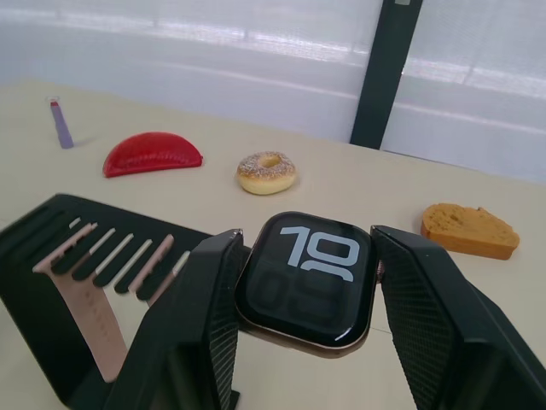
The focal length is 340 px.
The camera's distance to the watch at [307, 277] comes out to 90 mm.
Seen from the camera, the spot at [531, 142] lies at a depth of 655 mm.
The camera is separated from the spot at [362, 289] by 87 mm.
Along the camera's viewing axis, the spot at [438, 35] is 616 mm out.
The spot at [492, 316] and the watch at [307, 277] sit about 43 mm from each other.
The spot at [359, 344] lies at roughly 81 mm from the camera.
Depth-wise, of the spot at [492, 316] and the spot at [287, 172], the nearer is the spot at [492, 316].
